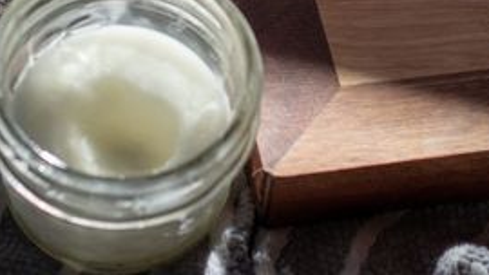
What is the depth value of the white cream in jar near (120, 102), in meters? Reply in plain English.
That's 0.655 m.

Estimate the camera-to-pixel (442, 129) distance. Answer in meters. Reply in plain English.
Estimated at 0.678 m.

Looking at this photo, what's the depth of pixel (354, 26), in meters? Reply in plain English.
About 0.696 m from the camera.

